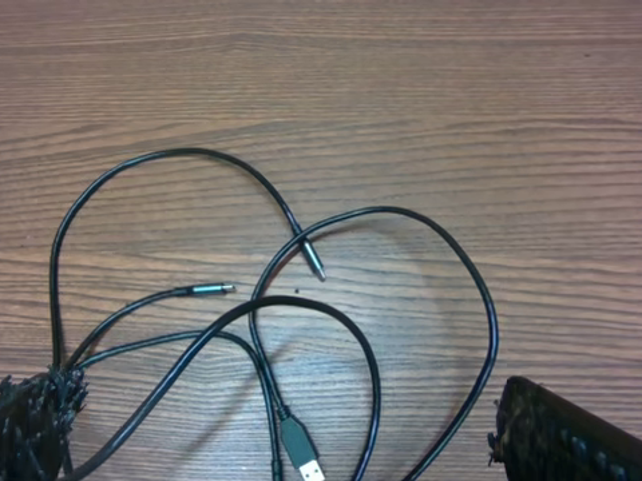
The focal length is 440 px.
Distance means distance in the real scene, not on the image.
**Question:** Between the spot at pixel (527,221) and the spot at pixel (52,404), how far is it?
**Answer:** Approx. 12.9 in

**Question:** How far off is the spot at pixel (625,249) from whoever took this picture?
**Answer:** Approx. 12.8 in

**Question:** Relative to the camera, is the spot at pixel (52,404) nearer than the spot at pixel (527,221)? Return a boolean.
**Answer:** True

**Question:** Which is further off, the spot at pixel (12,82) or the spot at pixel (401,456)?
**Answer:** The spot at pixel (12,82)

